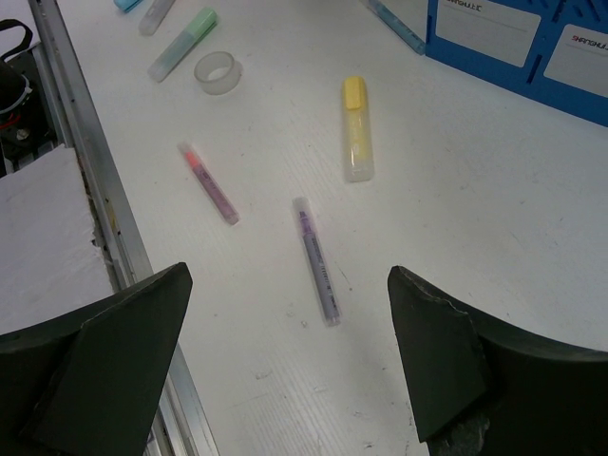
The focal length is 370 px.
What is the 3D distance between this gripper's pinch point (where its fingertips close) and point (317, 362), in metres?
0.170

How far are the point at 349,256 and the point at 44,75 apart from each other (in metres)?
0.527

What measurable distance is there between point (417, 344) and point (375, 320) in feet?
0.611

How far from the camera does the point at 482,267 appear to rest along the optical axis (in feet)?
0.961

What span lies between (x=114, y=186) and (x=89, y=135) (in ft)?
0.344

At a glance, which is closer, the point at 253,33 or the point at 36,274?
the point at 36,274

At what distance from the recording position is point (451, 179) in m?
0.327

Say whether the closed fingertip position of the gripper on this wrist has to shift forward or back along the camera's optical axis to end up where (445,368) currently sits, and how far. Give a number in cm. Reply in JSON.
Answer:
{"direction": "back", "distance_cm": 5.6}

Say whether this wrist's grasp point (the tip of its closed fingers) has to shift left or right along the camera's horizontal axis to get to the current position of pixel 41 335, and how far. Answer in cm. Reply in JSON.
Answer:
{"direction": "left", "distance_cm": 4.9}

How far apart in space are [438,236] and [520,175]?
88 millimetres

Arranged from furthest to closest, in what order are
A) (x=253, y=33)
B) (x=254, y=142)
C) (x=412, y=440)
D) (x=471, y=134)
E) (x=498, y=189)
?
1. (x=253, y=33)
2. (x=254, y=142)
3. (x=471, y=134)
4. (x=498, y=189)
5. (x=412, y=440)

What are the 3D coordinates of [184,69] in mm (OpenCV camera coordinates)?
(-151, -207, 467)

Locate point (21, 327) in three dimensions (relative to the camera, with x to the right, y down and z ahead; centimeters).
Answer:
(-28.8, 9.5, 37.4)

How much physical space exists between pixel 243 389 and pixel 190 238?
15.2 cm

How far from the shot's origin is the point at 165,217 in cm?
38.6

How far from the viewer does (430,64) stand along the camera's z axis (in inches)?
14.96

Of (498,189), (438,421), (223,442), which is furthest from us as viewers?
(498,189)

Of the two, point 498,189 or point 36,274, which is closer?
point 498,189

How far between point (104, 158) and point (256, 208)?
0.232 m

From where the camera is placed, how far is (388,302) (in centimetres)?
30.0

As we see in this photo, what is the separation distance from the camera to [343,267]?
0.320m

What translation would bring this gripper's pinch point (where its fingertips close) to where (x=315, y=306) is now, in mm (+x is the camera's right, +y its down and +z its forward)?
(16, 44, 163)

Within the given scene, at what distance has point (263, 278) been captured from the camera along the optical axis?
0.333 meters

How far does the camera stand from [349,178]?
13.74 inches

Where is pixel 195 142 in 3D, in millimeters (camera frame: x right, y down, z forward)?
(-122, -103, 415)

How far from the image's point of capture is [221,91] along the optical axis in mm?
431
